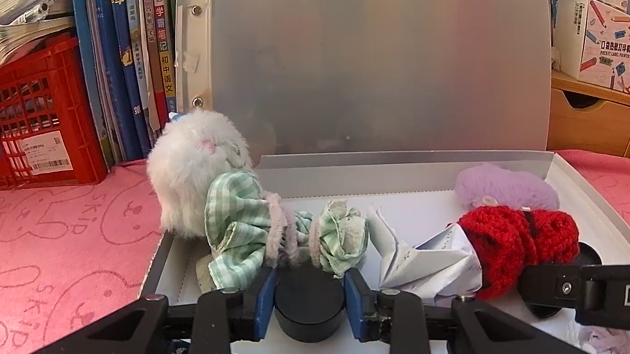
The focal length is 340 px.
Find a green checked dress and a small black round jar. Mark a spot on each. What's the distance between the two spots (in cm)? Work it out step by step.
Green checked dress: at (235, 214), depth ≈ 15.7 cm
Small black round jar: at (308, 311), depth ≈ 14.5 cm
Offset in the image plane ≈ 5.5 cm
Depth offset = 15.7 - 14.5 = 1.2 cm
Distance = √(offset in the image plane² + depth offset²) = √(5.5² + 1.2²) = 5.6 cm
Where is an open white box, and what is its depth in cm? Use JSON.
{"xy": [585, 201], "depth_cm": 20.1}
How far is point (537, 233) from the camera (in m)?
0.159
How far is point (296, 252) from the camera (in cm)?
16.1
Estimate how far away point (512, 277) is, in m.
0.147
